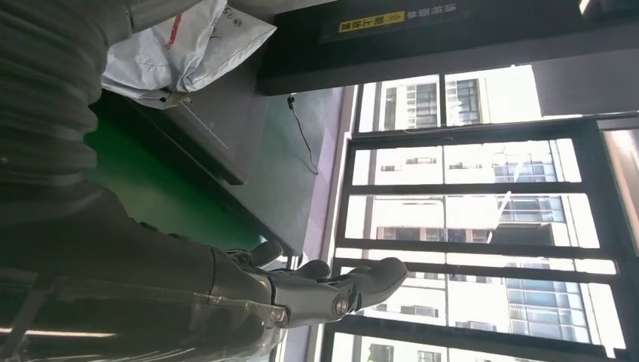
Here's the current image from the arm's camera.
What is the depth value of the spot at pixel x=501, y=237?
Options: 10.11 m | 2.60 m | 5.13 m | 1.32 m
2.60 m
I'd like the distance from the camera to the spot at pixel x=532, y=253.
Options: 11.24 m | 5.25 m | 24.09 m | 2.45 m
2.45 m
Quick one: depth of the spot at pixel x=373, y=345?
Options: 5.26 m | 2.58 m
2.58 m
